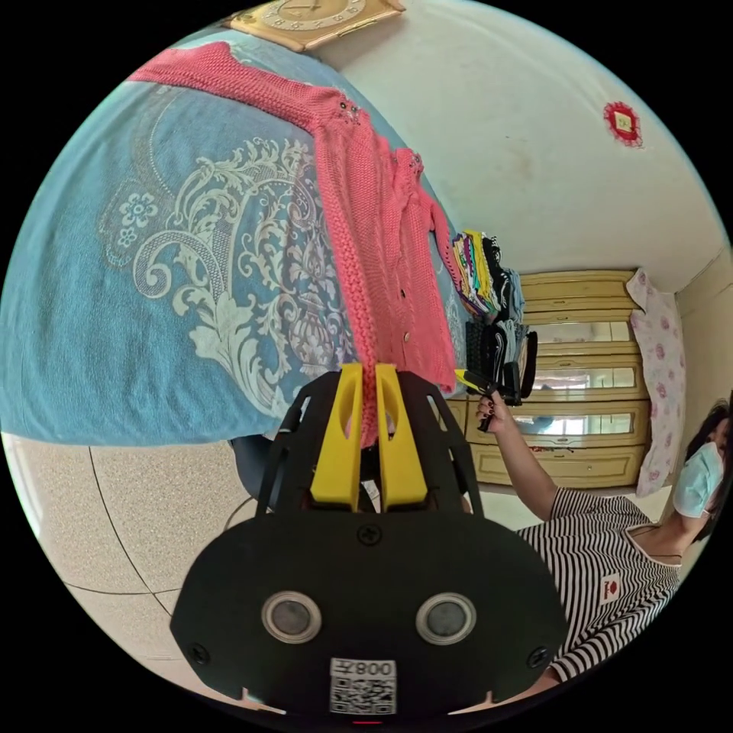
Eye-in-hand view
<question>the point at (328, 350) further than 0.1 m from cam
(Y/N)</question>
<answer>Y</answer>
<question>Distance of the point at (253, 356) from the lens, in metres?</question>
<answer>0.193 m</answer>
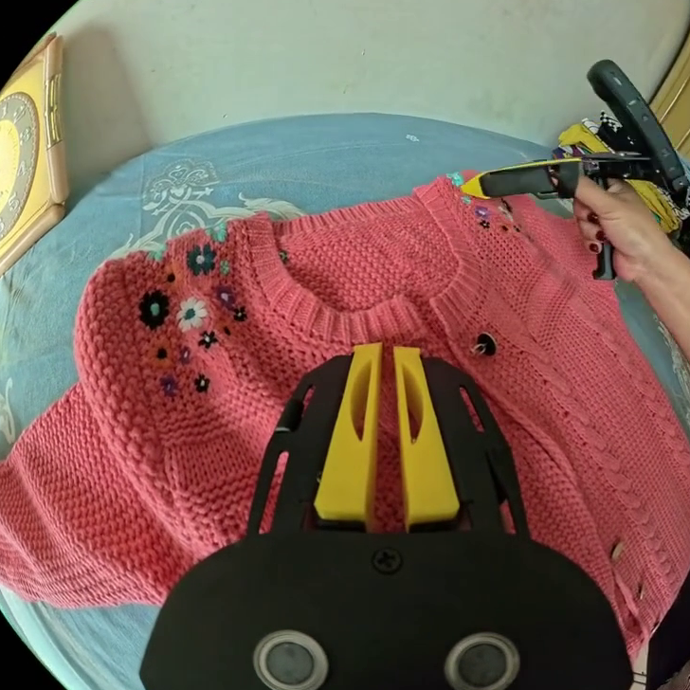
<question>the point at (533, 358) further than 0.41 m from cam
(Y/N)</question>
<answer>N</answer>
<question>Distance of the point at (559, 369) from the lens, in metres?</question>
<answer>0.176 m</answer>
